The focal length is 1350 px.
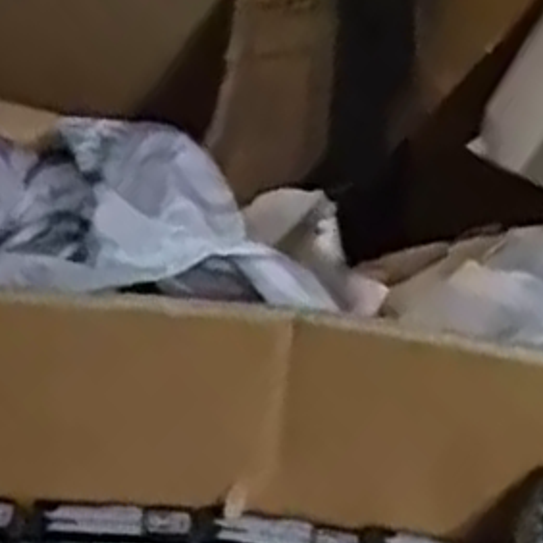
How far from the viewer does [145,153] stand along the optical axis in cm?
72.5

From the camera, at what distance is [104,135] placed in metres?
0.753

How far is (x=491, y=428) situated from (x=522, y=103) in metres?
0.565

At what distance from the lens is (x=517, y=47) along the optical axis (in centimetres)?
113.2

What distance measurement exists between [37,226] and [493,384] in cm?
27.6

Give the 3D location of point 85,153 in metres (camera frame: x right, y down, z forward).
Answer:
(-0.101, -0.064, 0.734)

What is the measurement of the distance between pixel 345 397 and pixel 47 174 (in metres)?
0.308

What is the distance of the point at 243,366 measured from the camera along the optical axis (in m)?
0.551

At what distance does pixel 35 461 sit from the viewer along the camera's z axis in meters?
0.599

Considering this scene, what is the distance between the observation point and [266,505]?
600mm

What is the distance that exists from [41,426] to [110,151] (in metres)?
0.200

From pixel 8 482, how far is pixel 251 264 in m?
0.147

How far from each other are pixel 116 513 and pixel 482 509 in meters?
0.160

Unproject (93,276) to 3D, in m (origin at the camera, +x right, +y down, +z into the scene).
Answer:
(-0.081, 0.002, 0.617)

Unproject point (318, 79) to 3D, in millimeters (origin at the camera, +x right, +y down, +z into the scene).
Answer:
(50, -202, 1419)

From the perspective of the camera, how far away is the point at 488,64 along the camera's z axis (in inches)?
45.53

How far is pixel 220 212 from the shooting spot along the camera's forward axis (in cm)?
76.4

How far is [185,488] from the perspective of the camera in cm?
60.1
